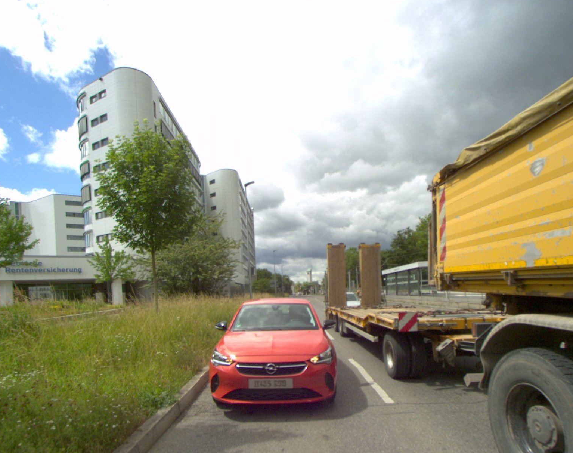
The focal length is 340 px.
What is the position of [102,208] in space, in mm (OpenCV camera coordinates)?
(-5884, -510, 11294)

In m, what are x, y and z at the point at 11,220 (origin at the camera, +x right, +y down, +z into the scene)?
(-12.56, -0.17, 16.04)

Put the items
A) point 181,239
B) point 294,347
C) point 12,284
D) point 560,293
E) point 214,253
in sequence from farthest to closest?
1. point 12,284
2. point 214,253
3. point 181,239
4. point 294,347
5. point 560,293

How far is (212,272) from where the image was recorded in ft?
66.2

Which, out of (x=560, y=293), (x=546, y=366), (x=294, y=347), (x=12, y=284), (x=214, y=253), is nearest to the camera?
(x=560, y=293)

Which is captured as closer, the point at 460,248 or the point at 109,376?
the point at 460,248

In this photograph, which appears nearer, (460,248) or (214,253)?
(460,248)

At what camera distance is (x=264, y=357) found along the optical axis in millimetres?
4031

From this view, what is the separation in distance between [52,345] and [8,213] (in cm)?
1456

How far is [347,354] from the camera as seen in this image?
8116mm

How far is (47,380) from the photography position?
4.47 metres

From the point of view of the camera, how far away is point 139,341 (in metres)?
6.54

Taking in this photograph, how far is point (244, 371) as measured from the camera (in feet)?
12.5

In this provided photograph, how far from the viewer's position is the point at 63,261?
116 feet

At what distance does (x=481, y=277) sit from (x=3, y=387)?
20.5 ft

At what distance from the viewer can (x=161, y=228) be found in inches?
481

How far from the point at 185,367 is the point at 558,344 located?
17.3 feet

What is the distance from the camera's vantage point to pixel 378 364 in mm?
7056

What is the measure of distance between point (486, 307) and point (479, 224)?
0.69 m

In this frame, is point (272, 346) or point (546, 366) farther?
point (272, 346)

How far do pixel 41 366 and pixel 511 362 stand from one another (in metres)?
6.28

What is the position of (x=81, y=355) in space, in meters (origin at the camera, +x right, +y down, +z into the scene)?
(-3.59, 2.26, 5.68)

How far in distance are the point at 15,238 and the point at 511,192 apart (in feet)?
66.0
